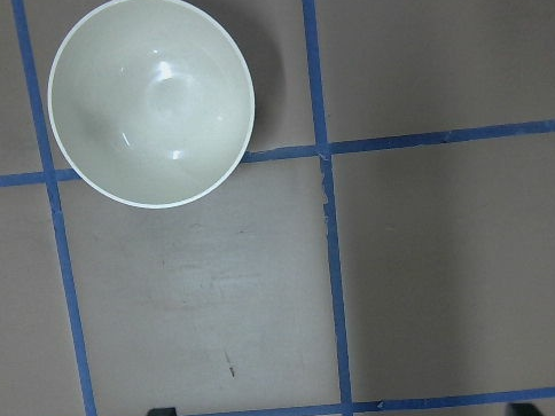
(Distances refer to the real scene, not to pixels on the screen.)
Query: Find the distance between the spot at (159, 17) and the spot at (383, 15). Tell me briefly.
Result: About 17.7 cm, straight-line.
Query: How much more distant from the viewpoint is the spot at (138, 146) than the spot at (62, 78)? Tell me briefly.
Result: About 6.9 cm.
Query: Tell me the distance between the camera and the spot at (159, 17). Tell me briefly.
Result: I'd say 40.4 cm.
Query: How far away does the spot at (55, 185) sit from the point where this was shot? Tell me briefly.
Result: Approximately 47.6 cm.
